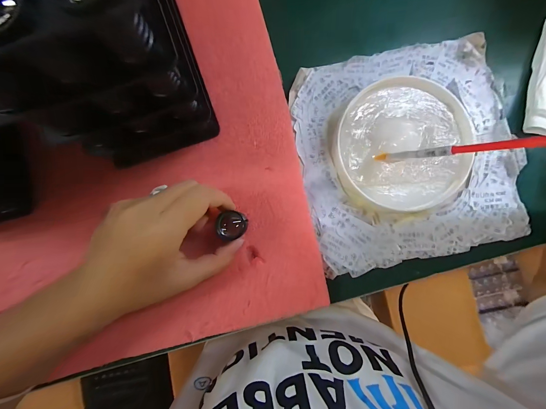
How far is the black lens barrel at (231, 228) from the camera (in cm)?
20.2
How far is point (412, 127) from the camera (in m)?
0.208
